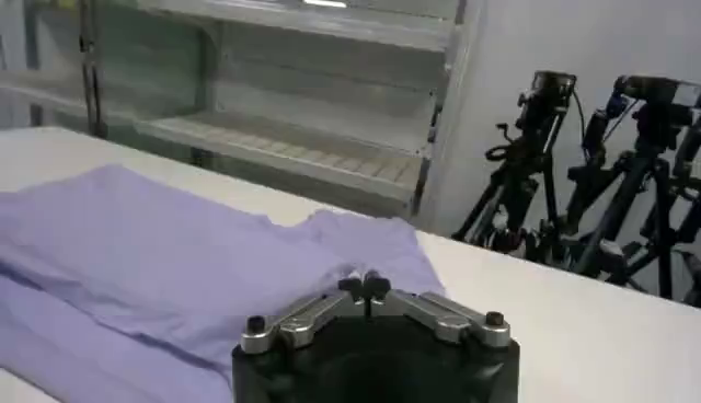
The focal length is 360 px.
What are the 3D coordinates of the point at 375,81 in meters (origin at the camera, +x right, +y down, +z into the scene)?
(0.069, -0.428, 1.227)

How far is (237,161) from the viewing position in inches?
56.74

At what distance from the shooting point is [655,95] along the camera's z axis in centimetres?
82.4

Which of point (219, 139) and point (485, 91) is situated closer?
point (219, 139)

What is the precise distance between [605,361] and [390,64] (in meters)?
1.062

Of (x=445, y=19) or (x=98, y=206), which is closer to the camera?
(x=98, y=206)

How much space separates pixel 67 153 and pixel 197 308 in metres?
0.504

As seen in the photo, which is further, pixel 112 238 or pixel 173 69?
pixel 173 69

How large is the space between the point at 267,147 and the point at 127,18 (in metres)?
0.545

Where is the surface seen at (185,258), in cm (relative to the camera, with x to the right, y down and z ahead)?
(-18.1, 5.4, 38.6)

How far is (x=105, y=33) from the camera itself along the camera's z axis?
3.323ft

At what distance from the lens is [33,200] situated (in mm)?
447

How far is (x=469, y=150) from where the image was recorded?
1.283 metres

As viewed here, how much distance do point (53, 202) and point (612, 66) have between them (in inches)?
58.78

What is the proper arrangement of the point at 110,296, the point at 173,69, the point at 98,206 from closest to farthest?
the point at 110,296, the point at 98,206, the point at 173,69

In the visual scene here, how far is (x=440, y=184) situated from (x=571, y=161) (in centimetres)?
43.5

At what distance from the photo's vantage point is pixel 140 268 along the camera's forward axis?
1.173 feet

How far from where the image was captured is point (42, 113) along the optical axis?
5.476 feet

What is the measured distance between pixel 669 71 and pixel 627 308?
3.690 feet

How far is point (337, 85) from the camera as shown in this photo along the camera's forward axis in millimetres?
1273

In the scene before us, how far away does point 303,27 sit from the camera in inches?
34.61

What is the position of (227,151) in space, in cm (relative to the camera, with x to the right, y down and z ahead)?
(-37.5, -16.6, 106.6)

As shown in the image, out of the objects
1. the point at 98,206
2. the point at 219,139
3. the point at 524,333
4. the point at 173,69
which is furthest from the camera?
the point at 173,69
